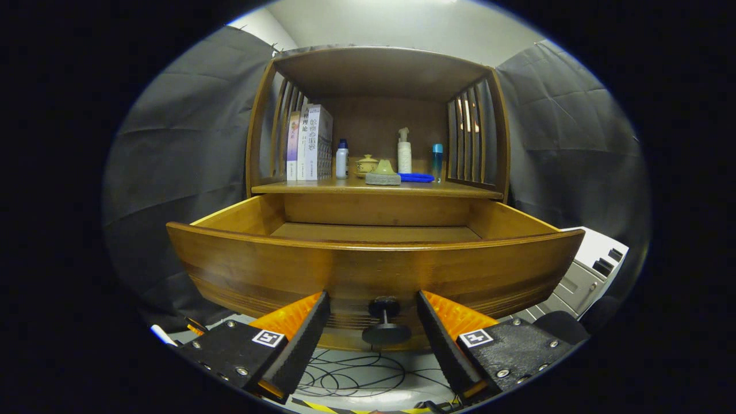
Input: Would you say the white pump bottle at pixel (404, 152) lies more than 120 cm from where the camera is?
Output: no
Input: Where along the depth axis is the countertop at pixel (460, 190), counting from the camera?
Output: 35.3 cm
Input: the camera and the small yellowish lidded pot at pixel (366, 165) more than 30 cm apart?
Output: yes
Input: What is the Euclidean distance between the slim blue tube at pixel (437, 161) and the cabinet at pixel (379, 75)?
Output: 35.9 cm
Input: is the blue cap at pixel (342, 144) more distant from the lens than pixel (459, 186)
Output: yes
